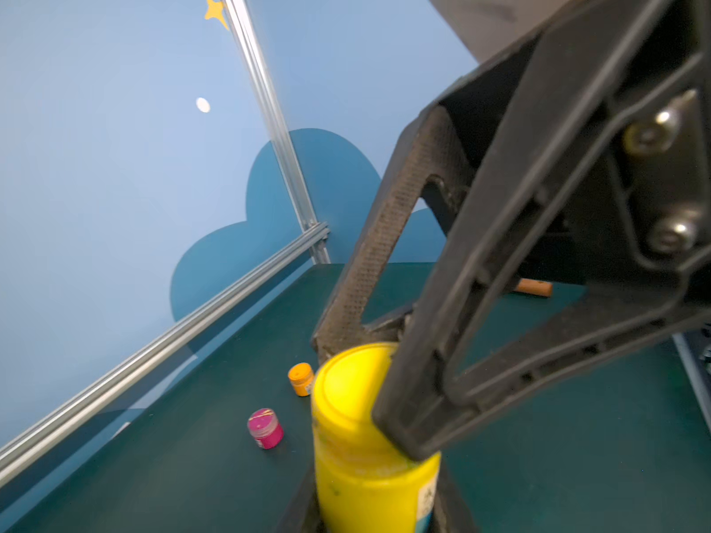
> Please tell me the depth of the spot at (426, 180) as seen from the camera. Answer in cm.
9.2 centimeters
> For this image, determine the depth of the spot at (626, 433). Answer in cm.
26.1 centimeters
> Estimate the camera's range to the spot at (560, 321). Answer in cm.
6.5 centimeters
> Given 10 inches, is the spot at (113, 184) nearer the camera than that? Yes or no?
No
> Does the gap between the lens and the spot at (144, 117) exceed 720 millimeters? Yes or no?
No
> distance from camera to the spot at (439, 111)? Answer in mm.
91 millimeters
